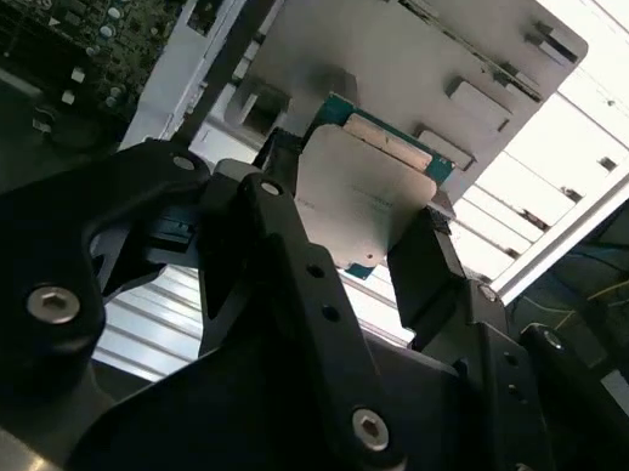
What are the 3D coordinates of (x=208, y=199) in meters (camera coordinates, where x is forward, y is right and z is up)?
(0.109, -0.024, 0.008)

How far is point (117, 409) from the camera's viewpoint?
0.205 feet

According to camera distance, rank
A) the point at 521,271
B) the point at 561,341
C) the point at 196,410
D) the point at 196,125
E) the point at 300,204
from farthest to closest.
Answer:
the point at 521,271 > the point at 196,125 > the point at 300,204 > the point at 561,341 > the point at 196,410

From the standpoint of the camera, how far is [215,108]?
39.3 cm

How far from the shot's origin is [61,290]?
6.7 cm

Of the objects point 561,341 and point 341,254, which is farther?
point 341,254

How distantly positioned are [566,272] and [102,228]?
63.67 inches

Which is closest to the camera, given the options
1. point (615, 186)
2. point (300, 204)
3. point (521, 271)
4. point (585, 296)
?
point (300, 204)

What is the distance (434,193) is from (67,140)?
0.977 feet

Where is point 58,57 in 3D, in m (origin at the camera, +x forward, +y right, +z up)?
(0.353, -0.190, 0.132)

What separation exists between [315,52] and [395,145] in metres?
0.251

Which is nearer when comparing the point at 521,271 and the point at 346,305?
the point at 346,305

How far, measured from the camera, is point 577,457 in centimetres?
9.5

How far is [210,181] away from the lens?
0.115 m

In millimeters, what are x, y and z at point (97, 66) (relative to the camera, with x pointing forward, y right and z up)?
(356, -162, 127)

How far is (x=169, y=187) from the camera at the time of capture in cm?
9.9

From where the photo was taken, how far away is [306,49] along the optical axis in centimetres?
36.2

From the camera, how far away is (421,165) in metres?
0.145

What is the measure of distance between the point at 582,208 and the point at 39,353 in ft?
1.590

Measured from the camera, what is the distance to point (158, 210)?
10.0 centimetres

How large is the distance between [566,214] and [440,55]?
0.678ft

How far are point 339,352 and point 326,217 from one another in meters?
0.083

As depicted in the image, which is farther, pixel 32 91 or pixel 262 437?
pixel 32 91
